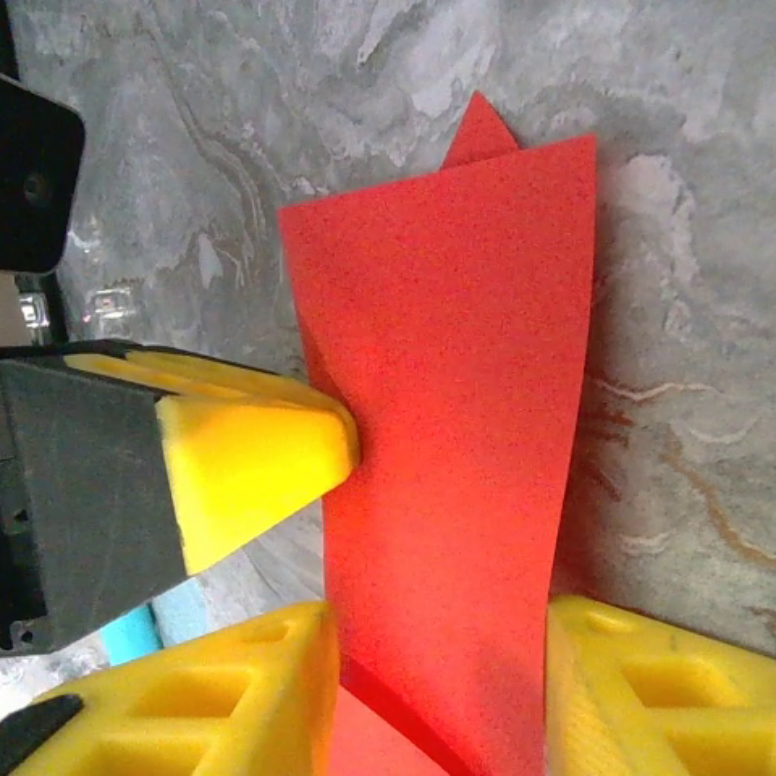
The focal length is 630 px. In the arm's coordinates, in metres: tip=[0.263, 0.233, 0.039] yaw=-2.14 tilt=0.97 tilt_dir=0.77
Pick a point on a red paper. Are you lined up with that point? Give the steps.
Red paper: at (440, 283)
Where the gripper would land if lowered vertically: (529, 585)
Error right in the image: about -0.021 m
Error up in the image: about 0.048 m
Image right, in the arm's axes = (cos(yaw), sin(yaw)) = (cos(-2.14), sin(-2.14)) = (-0.539, -0.842)
Image up, in the arm's axes = (-sin(yaw), cos(yaw)) = (0.842, -0.539)
Move = error right * image right + error up * image up = -0.021 * (-0.539, -0.842) + 0.048 * (0.842, -0.539) = (0.052, -0.008) m
New position = tip + move = (0.263, 0.233) + (0.052, -0.008) = (0.315, 0.225) m
Length of the move = sqrt(0.052^2 + (-0.008)^2) = 0.053 m
Lined up (within 0.02 m)? 0.053 >= 0.02, so no
